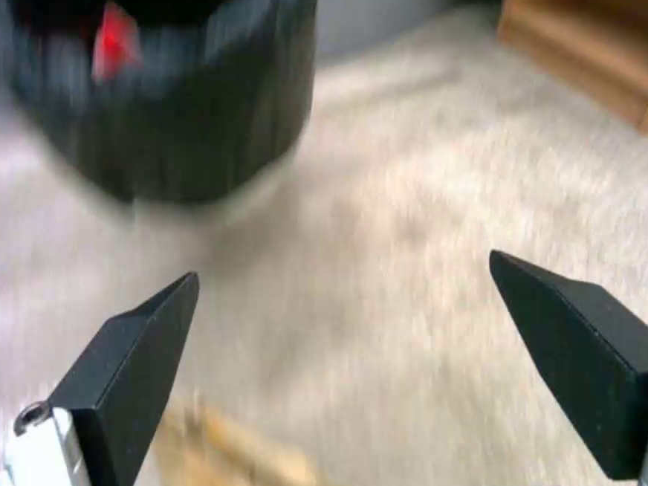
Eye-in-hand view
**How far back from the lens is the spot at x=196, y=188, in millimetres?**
286

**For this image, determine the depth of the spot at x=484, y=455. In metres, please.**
0.358

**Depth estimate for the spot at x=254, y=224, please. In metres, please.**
0.536

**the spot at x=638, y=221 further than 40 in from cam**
no

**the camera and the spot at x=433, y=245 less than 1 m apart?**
yes

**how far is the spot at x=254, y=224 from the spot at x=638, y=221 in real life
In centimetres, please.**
58.1

